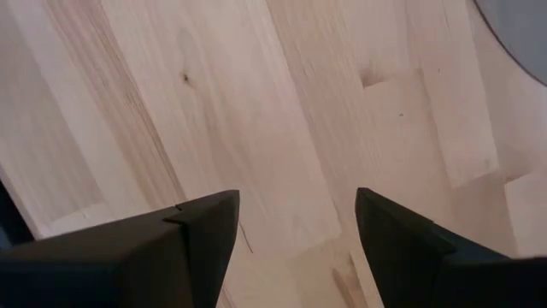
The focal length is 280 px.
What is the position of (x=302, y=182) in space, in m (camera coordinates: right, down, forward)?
(0.021, 0.020, 0.196)

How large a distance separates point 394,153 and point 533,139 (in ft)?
0.417

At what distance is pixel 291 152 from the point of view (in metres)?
0.192

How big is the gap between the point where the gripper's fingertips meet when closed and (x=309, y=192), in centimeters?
9.1

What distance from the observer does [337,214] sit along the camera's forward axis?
0.204 meters

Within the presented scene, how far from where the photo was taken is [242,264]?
197mm

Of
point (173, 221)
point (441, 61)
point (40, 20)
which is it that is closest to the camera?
point (173, 221)

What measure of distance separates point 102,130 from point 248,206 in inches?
4.08

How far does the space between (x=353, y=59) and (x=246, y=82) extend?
77 mm

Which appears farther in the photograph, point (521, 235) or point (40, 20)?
point (521, 235)

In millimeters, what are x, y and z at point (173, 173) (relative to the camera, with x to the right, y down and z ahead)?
(-65, 12, 179)

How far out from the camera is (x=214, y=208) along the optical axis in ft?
0.276

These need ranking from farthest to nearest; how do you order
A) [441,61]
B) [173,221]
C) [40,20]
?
1. [441,61]
2. [40,20]
3. [173,221]

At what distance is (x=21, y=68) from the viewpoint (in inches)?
6.16

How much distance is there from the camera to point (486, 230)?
23.0 centimetres

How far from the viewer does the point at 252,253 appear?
19.7 cm

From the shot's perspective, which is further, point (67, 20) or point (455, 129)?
point (455, 129)

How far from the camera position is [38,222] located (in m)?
0.168

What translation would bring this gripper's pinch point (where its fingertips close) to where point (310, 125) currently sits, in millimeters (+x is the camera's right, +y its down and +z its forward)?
(15, -39, 83)

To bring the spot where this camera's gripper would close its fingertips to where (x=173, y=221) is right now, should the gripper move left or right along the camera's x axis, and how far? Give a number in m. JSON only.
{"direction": "left", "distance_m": 0.035}

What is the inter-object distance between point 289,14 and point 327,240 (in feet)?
0.528

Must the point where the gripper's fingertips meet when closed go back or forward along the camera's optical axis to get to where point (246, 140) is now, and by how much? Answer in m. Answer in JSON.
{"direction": "forward", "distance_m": 0.076}

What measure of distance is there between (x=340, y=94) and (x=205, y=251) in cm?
15.5

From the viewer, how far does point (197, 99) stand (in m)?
0.176

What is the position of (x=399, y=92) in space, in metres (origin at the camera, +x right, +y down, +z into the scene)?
(0.092, -0.045, 0.201)

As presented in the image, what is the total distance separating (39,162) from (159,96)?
8.1 centimetres

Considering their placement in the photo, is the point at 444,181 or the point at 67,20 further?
the point at 444,181
